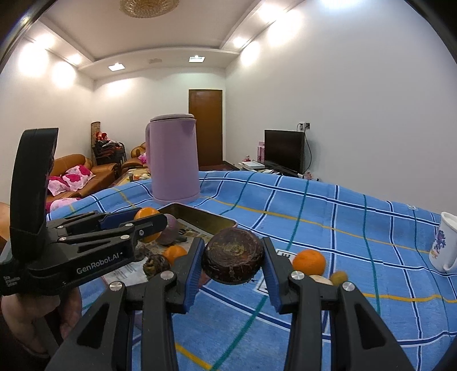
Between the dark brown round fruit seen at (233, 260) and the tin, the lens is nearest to the dark brown round fruit.
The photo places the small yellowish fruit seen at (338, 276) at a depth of 6.9 inches.
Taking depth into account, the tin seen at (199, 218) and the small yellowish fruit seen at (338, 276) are 9.6 inches apart.
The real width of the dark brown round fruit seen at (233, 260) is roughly 1.4 inches.
